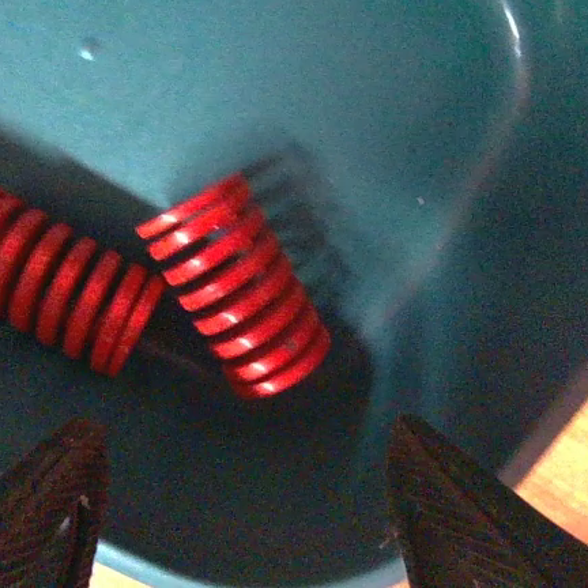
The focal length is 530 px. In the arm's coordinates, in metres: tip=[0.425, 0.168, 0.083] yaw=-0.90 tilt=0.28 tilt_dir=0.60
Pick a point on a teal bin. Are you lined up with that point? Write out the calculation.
Teal bin: pixel (262, 57)
Going straight down, the gripper lands at: (247, 366)
Offset right in the image ≈ 0.005 m
Offset up in the image ≈ 0.077 m
Image right, in the arm's axes = (cos(yaw), sin(yaw)) = (cos(-0.90), sin(-0.90)) = (0.622, -0.783)
Image up, in the arm's axes = (-sin(yaw), cos(yaw)) = (0.783, 0.622)
Move = offset right × image right + offset up × image up = 0.005 × (0.622, -0.783) + 0.077 × (0.783, 0.622) = (0.063, 0.044) m
Goal = tip + move = (0.425, 0.168) + (0.063, 0.044) = (0.488, 0.212) m
Distance to move = √(0.063² + 0.044²) = 0.077 m
Lined up (within 0.02 m)? 0.077 ≥ 0.02, so no
